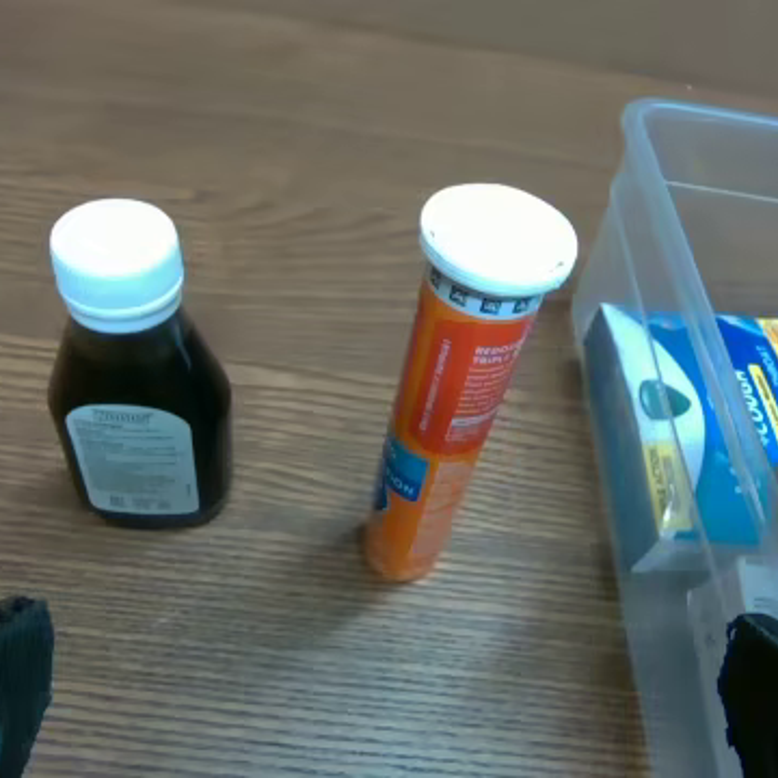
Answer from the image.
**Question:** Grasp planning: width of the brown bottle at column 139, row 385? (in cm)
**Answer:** Maybe 4.3 cm.

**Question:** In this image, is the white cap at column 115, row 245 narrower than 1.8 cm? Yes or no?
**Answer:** no

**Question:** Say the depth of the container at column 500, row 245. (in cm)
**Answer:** Estimated at 14.3 cm.

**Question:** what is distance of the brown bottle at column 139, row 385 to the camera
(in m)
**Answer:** The camera is 0.186 m from the brown bottle at column 139, row 385.

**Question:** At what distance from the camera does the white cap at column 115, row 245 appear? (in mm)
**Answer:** The white cap at column 115, row 245 sits about 165 mm away.

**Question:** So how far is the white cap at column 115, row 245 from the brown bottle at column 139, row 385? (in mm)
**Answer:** Just about 39 mm.

